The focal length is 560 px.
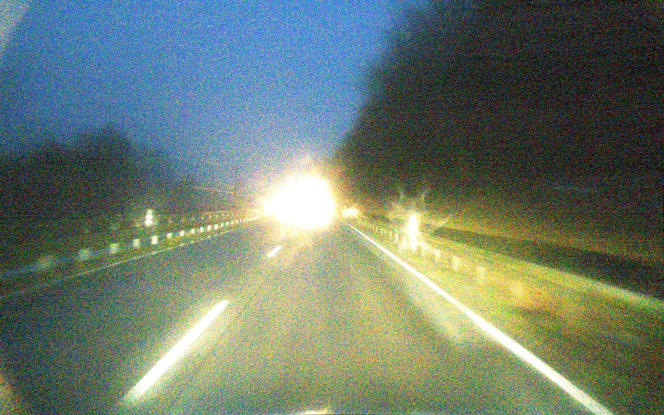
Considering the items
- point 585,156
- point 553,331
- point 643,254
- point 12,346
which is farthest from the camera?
point 585,156

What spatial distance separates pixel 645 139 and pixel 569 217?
270cm

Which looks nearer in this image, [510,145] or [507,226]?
[507,226]

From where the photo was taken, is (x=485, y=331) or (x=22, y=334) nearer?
(x=22, y=334)

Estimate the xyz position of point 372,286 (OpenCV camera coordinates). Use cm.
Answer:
(65, 142, 1015)

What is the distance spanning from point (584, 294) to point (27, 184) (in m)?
41.9

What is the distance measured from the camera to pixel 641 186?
1014 centimetres

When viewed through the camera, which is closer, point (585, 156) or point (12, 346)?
point (12, 346)

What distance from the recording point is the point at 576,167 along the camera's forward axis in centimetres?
1363

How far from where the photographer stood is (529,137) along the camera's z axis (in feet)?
58.4

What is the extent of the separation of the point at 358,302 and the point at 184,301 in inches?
102

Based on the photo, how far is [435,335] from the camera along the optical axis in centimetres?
652

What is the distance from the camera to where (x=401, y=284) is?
34.2ft

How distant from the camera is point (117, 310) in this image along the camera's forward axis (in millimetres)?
7695

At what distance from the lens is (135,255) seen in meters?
15.4

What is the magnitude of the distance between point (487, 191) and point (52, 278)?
13.2 m

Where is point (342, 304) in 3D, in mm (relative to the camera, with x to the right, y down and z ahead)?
(79, 1403, 8165)

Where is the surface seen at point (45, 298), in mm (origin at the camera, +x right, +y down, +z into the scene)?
(-4615, 1418, 8818)

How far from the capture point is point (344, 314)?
7806 millimetres

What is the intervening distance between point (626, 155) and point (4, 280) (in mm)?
12976

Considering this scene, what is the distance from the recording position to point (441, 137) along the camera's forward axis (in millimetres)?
30104

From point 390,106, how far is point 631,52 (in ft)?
75.6

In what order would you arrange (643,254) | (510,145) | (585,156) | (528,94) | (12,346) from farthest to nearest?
1. (510,145)
2. (528,94)
3. (585,156)
4. (643,254)
5. (12,346)
